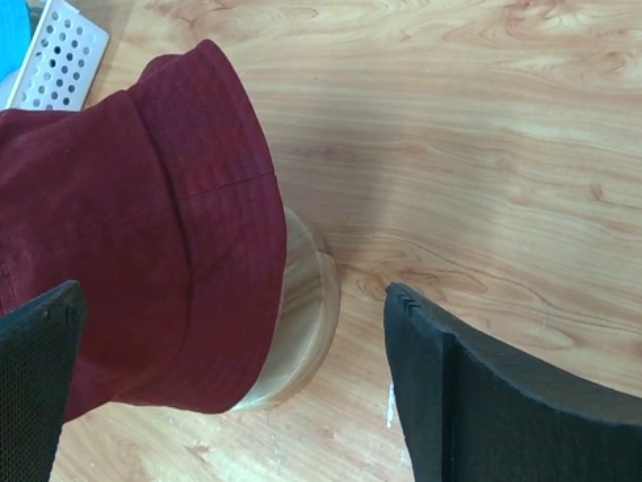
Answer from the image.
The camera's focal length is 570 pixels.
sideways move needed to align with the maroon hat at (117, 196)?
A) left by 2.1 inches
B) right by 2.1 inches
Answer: A) left by 2.1 inches
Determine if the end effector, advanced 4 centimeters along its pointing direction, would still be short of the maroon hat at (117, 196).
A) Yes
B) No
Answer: A) Yes
